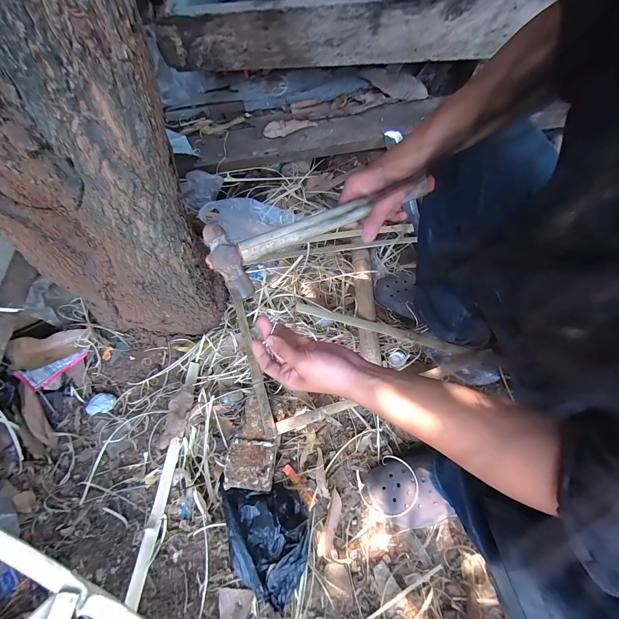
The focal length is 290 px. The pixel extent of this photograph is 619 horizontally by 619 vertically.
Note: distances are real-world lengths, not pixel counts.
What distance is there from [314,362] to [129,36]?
36.6cm

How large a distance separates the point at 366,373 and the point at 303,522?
388mm

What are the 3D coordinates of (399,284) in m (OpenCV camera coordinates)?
(0.225, -0.062, 0.734)

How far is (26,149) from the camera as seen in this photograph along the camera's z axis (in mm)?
287

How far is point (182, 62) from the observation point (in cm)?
71.7

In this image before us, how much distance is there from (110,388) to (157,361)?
0.373ft

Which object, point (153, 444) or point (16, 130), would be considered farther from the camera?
point (153, 444)

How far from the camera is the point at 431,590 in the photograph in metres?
0.525

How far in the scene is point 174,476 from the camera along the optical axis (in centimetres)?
60.8

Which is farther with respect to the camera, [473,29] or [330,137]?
[330,137]

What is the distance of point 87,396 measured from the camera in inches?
26.06

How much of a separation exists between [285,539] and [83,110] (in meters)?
0.679

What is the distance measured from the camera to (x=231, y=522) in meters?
0.543

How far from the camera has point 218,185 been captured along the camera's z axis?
819 millimetres

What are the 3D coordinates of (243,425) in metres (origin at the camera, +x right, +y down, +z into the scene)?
(-0.131, 0.232, 0.590)

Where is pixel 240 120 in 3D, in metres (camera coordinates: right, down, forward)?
(-0.207, -0.566, 0.882)

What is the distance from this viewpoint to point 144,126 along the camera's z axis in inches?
12.76

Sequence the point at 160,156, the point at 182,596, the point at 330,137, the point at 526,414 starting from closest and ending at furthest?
the point at 526,414 → the point at 160,156 → the point at 182,596 → the point at 330,137

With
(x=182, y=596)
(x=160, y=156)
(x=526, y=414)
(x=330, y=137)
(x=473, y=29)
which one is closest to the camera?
(x=526, y=414)

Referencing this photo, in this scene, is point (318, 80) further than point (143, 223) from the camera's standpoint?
Yes

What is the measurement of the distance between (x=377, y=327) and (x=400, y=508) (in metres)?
0.352

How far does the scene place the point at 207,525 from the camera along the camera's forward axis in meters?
0.563

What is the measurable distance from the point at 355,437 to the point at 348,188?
1.675ft
